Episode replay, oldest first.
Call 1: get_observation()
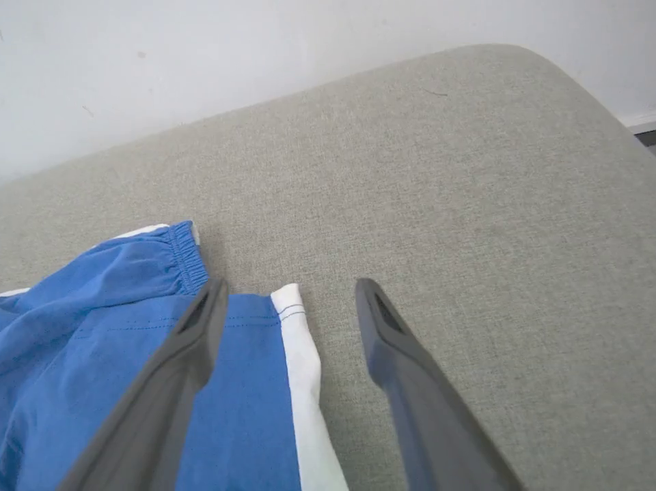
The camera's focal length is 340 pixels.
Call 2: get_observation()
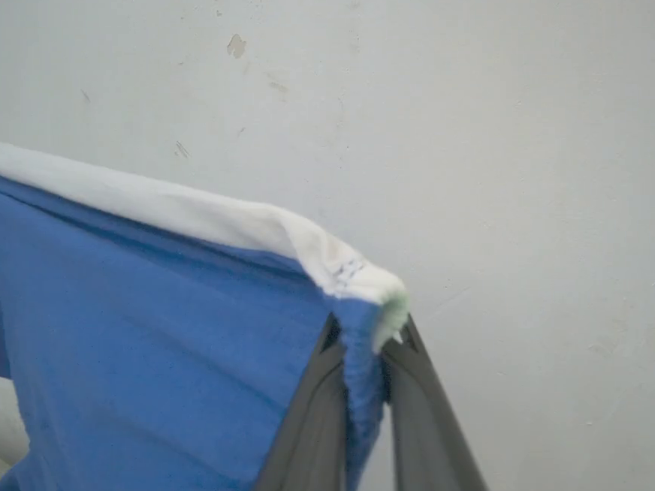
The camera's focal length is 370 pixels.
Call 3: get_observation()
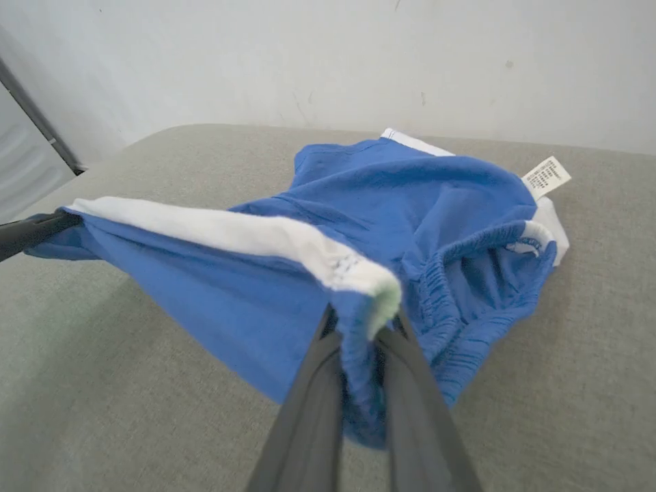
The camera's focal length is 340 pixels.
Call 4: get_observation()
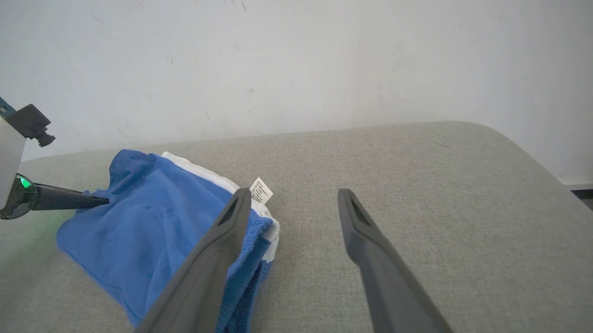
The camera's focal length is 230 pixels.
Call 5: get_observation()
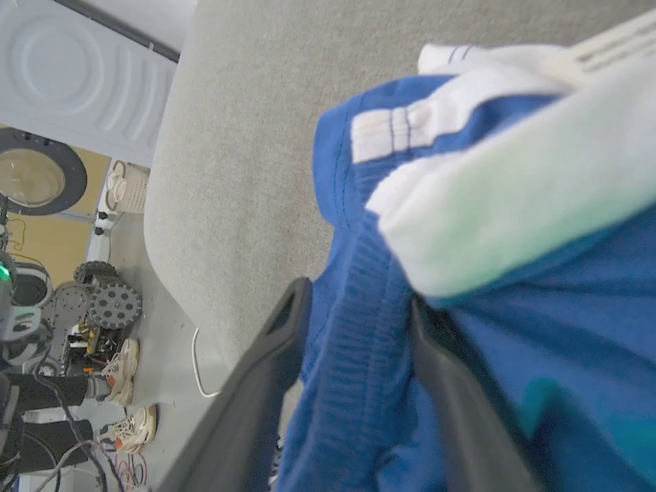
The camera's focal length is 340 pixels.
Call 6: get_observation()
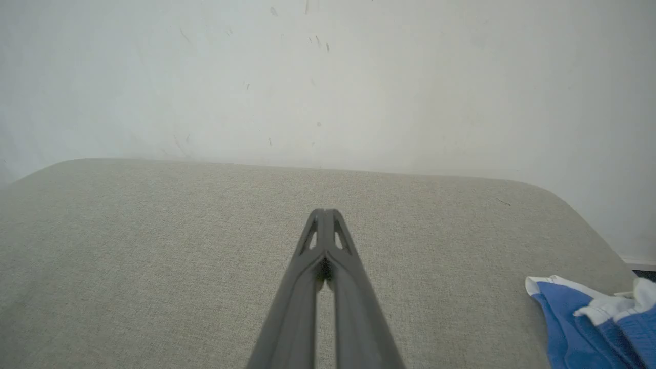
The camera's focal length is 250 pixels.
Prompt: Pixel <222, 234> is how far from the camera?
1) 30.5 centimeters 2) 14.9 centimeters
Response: 1

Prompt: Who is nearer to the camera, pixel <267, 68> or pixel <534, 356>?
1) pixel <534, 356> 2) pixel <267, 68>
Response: 1

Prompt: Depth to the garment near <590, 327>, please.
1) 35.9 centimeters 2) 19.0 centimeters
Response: 2

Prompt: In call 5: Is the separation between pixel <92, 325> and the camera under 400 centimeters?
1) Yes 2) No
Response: 1

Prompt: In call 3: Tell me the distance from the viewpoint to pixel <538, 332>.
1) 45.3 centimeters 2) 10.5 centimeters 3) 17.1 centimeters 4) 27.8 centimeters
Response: 3

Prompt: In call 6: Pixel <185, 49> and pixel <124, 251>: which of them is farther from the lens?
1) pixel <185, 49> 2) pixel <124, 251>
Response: 1

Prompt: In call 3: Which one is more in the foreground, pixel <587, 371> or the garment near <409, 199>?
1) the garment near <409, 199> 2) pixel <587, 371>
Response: 2

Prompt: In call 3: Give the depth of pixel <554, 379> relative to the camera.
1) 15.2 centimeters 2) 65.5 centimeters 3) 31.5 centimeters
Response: 1

